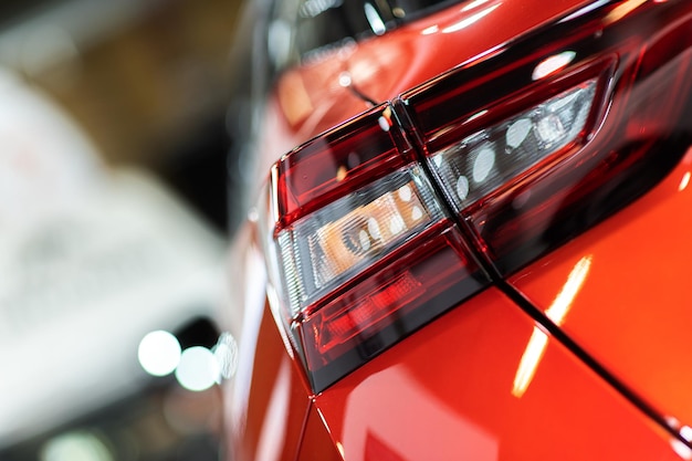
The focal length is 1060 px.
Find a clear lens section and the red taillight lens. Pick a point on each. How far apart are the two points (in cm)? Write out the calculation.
Clear lens section: at (353, 233), depth ≈ 81.0 cm
Red taillight lens: at (360, 247), depth ≈ 80.8 cm
Offset across the image ≈ 1.2 cm
Depth offset = 81.0 - 80.8 = 0.2 cm
Total distance = √(offset across the image² + depth offset²) = √(1.2² + 0.2²) = 1.2 cm
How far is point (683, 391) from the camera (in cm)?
69.8
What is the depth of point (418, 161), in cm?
77.9
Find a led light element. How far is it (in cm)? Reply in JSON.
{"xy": [514, 145], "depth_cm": 77.0}
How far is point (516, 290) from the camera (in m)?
0.761
